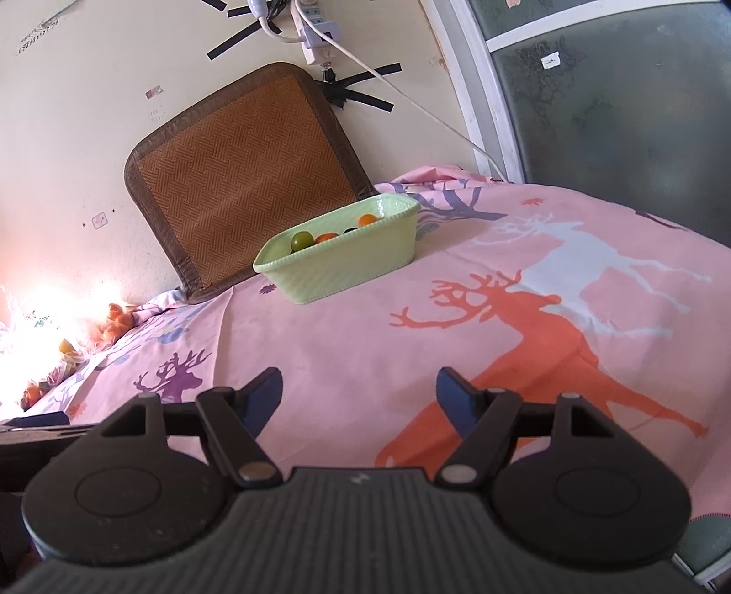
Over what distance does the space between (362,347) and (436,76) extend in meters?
0.603

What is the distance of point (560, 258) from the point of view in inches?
9.43

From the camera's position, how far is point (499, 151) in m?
0.603

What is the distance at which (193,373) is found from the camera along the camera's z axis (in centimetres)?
27.6

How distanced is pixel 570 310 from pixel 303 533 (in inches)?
8.12

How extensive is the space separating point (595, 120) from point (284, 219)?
0.528 metres

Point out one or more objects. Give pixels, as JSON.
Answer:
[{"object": "white cord", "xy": [432, 116]}]

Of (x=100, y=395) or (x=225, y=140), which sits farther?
(x=225, y=140)

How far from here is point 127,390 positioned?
0.292 m

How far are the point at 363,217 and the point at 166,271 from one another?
0.397 m

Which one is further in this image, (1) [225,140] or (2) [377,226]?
(1) [225,140]

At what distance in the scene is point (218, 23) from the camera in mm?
440

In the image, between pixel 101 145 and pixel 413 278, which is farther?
pixel 101 145

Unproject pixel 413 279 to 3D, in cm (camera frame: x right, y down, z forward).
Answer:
(4.9, -1.1, 29.4)

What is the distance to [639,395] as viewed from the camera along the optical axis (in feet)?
0.390

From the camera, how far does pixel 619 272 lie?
0.196 meters

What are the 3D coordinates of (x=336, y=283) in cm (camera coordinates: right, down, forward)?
(-2.0, -0.9, 31.9)

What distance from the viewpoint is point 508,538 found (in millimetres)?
38
